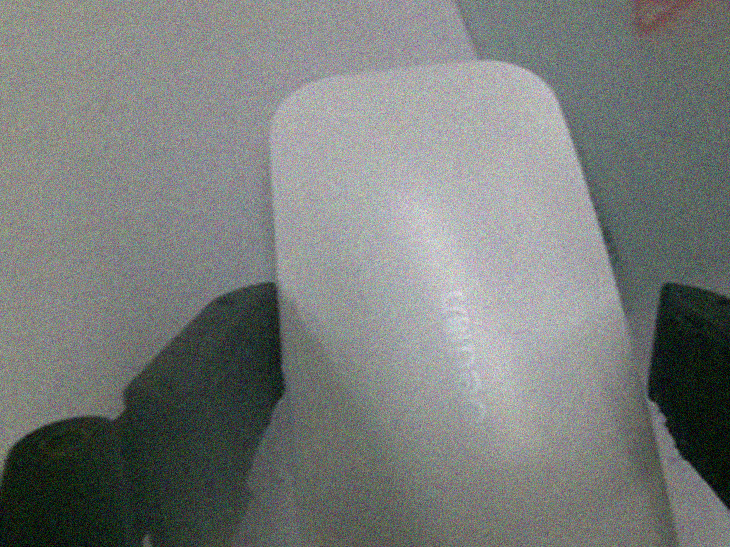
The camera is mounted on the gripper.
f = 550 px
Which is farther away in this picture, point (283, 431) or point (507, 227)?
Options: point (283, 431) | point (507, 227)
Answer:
point (283, 431)
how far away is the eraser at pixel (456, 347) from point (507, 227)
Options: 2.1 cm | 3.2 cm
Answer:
2.1 cm
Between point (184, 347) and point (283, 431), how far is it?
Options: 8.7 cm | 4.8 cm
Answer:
4.8 cm
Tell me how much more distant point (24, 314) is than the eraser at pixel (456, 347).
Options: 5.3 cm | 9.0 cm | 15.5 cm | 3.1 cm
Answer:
5.3 cm
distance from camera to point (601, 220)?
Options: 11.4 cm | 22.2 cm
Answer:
11.4 cm
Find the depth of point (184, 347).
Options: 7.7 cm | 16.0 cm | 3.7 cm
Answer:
7.7 cm
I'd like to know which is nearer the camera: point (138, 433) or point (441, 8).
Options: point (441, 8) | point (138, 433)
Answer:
point (138, 433)
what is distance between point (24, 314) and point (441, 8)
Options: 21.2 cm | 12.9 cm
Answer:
12.9 cm
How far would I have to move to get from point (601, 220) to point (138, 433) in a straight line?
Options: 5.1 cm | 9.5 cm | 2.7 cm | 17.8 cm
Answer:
9.5 cm
